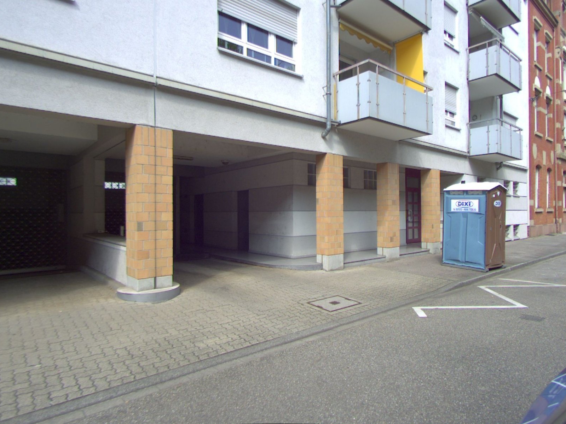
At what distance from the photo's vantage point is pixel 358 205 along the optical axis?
11.4 meters

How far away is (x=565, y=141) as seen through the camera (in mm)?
22477

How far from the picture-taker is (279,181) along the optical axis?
10.1m

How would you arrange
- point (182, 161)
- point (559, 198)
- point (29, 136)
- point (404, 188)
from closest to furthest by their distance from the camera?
point (29, 136) → point (182, 161) → point (404, 188) → point (559, 198)

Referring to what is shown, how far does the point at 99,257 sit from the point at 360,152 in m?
6.77

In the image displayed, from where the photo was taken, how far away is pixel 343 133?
8.91 metres

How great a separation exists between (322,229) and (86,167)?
6361 mm

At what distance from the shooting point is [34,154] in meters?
10.1

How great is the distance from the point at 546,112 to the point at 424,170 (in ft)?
45.8

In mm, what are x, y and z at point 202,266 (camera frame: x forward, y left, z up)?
(8726, 1986, -1316)

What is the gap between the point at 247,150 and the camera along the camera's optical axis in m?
10.6

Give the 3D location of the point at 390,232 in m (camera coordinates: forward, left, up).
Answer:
(10.23, -3.14, -0.57)

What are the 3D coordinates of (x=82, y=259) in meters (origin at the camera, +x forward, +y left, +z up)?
(9.27, 5.30, -1.21)

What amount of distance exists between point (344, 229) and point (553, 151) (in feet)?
63.6

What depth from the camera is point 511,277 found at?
8276 mm

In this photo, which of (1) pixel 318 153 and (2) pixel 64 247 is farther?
(2) pixel 64 247

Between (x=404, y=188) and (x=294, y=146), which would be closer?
(x=294, y=146)

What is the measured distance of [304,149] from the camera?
8266 mm

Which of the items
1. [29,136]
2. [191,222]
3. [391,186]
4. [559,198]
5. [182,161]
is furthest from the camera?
[559,198]

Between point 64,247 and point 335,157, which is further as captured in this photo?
point 64,247

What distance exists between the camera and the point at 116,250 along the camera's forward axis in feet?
22.1

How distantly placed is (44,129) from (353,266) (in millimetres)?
7674

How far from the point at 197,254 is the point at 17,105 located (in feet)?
24.5
